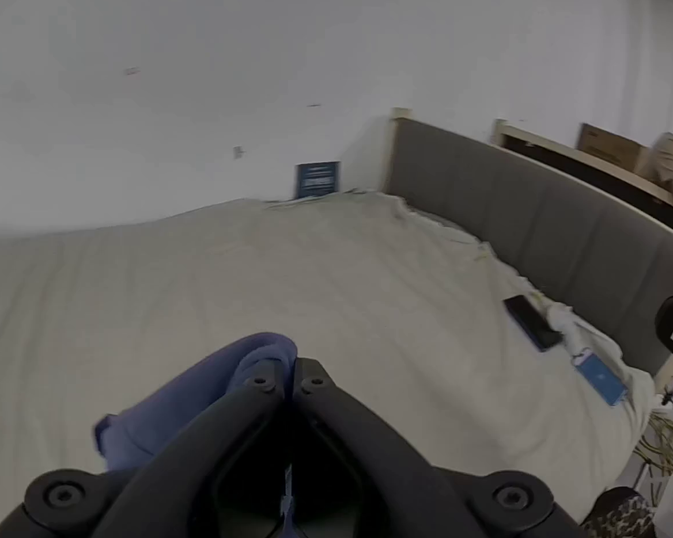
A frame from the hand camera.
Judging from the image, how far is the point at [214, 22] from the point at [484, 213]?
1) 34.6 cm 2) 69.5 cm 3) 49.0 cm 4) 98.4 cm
4
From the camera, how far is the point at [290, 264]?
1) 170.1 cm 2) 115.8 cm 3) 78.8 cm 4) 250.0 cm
3
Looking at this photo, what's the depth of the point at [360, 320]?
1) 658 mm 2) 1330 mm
1
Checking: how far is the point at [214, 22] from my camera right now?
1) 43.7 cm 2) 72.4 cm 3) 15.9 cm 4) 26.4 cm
2
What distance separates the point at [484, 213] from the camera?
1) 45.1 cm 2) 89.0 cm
2
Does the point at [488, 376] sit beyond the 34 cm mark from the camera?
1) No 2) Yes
2
